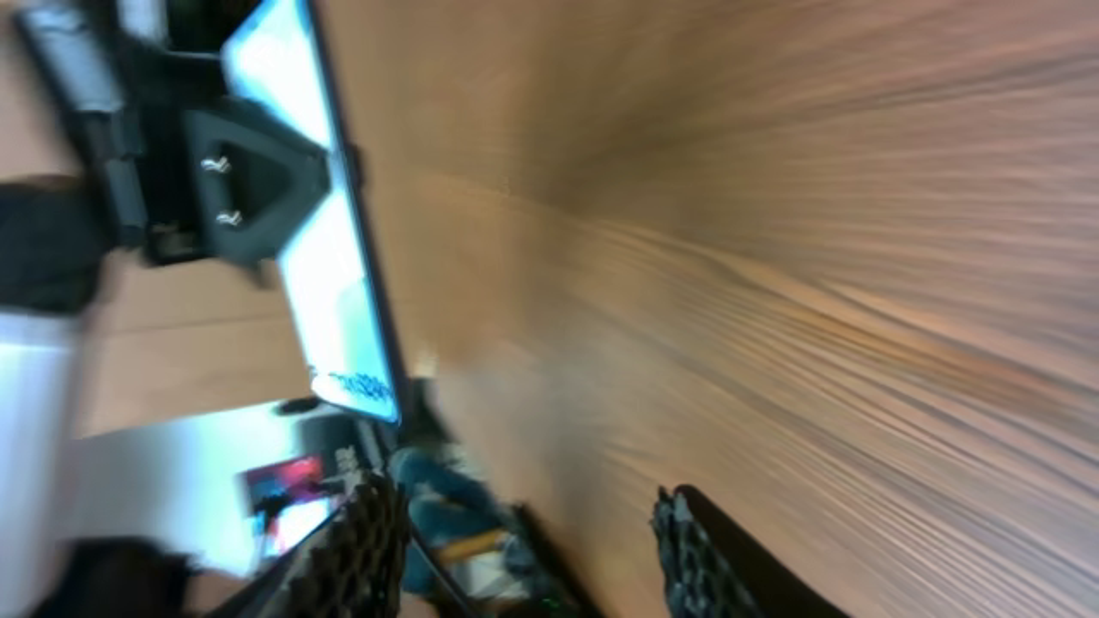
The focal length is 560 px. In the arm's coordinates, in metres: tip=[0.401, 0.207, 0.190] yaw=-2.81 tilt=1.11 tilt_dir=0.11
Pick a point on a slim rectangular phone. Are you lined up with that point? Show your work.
Slim rectangular phone: at (272, 52)
Going straight down, the gripper lands at: (1078, 353)
Offset right in the image ≈ -0.147 m
Offset up in the image ≈ 0.096 m
Image right, in the arm's axes = (cos(yaw), sin(yaw)) = (cos(-2.81), sin(-2.81)) = (-0.946, -0.326)
Image up, in the arm's axes = (-sin(yaw), cos(yaw)) = (0.326, -0.946)
Move = offset right × image right + offset up × image up = -0.147 × (-0.946, -0.326) + 0.096 × (0.326, -0.946) = (0.170, -0.043) m
New position = tip + move = (0.401, 0.207) + (0.170, -0.043) = (0.571, 0.164) m
Distance to move = √(0.170² + (-0.043)²) = 0.175 m
Lined up (within 0.02 m)? 0.175 ≥ 0.02, so no
